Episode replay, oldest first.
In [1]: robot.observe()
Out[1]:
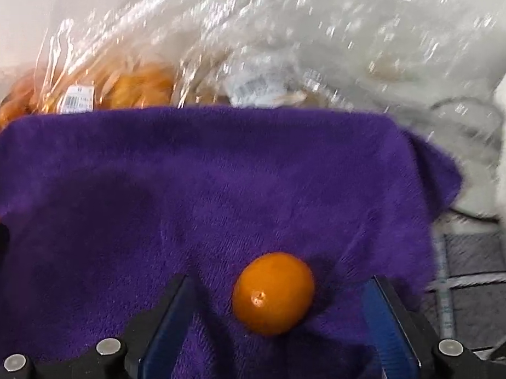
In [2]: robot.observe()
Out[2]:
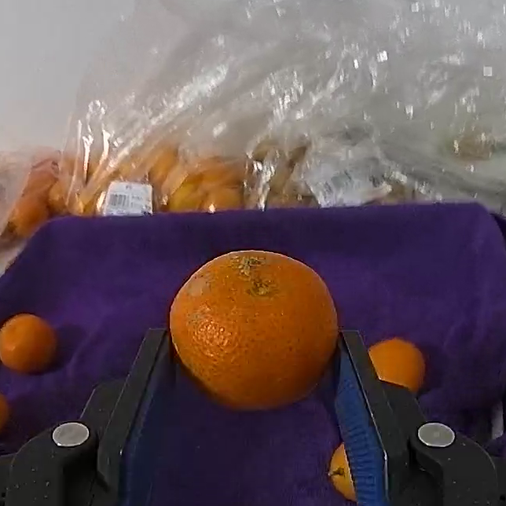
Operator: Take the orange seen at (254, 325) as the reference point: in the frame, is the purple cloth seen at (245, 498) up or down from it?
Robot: down
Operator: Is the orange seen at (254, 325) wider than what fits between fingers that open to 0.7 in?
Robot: yes
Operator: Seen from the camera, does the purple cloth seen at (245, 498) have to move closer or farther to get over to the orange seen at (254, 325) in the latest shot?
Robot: closer
